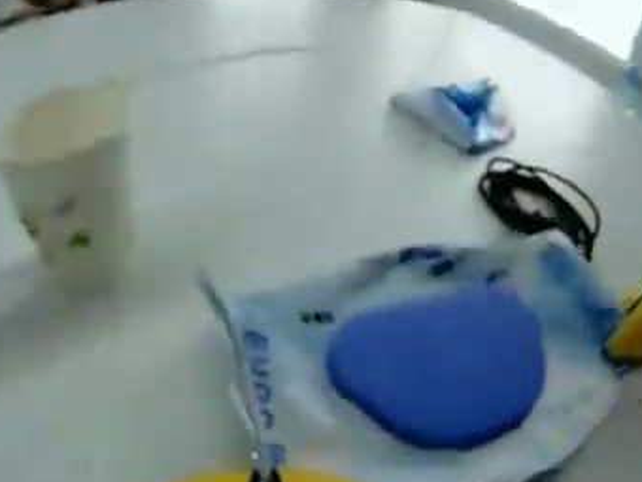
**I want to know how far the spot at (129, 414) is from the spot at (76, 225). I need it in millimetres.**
Looks like 79 millimetres.

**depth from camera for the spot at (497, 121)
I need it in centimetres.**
The spot at (497, 121) sits about 42.2 centimetres away.

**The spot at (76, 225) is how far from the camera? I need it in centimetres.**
I'd say 14.0 centimetres.

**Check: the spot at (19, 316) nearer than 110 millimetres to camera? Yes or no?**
No

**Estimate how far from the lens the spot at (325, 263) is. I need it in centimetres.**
Around 20.9 centimetres.

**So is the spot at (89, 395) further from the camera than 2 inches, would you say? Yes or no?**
Yes

